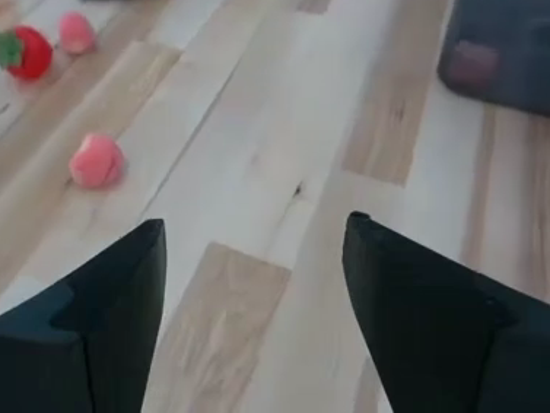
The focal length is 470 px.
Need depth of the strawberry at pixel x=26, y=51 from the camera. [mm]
About 337 millimetres.
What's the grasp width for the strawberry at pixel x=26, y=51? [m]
About 0.040 metres.
